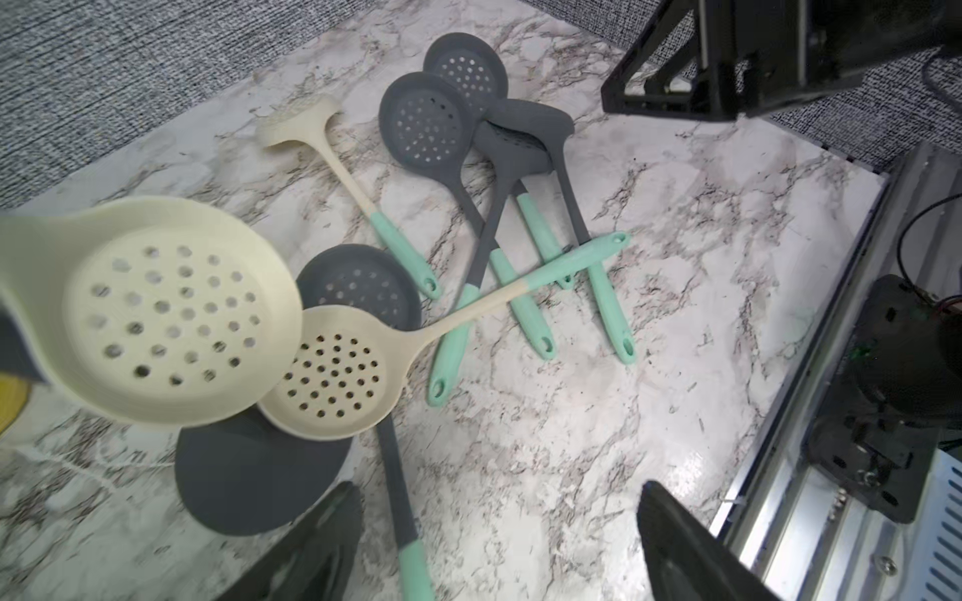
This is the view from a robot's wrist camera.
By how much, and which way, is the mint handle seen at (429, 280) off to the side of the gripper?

The left/right displacement of the mint handle seen at (429, 280) relative to the tool tip is 5.8 cm left.

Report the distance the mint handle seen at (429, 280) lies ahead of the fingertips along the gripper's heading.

Ignoring sideways offset, the mint handle seen at (429, 280) is ahead of the fingertips along the approach axis by 22.9 cm.

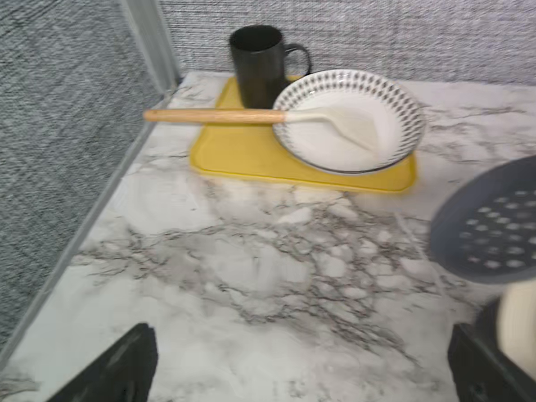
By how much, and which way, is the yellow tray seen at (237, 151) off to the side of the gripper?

The left/right displacement of the yellow tray seen at (237, 151) relative to the tool tip is 8.0 cm left.

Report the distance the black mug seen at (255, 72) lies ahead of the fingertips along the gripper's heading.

Ignoring sideways offset, the black mug seen at (255, 72) is ahead of the fingertips along the approach axis by 37.1 cm.

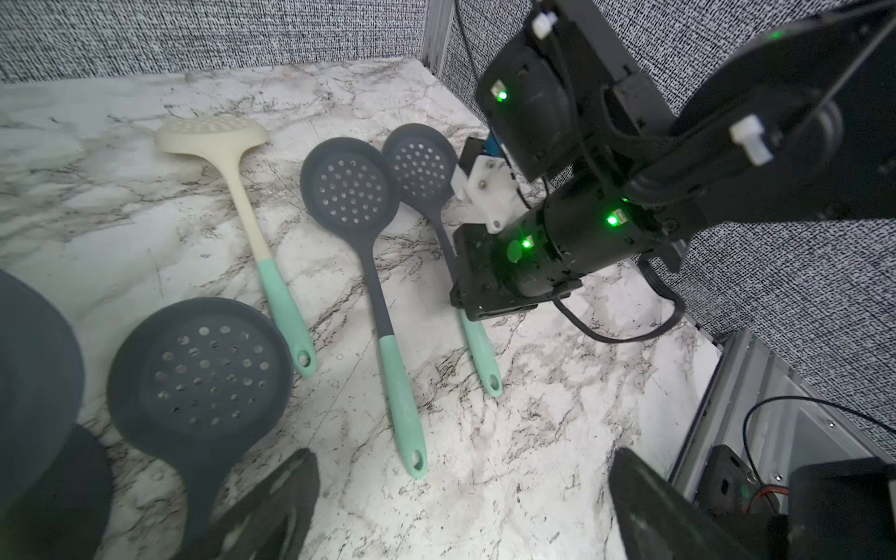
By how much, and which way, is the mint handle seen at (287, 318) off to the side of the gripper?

The left/right displacement of the mint handle seen at (287, 318) relative to the tool tip is 14.2 cm left.

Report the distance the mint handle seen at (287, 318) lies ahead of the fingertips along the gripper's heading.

Ignoring sideways offset, the mint handle seen at (287, 318) is ahead of the fingertips along the approach axis by 15.9 cm.

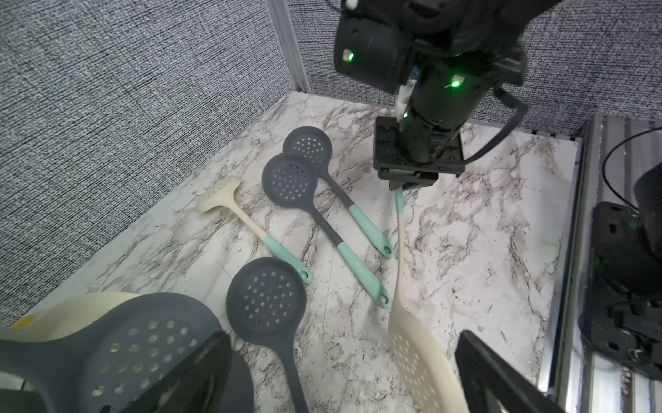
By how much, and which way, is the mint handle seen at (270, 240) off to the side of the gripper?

The left/right displacement of the mint handle seen at (270, 240) relative to the tool tip is 10.9 cm left.

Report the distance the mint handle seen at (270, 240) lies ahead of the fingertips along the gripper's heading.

Ignoring sideways offset, the mint handle seen at (270, 240) is ahead of the fingertips along the approach axis by 24.8 cm.

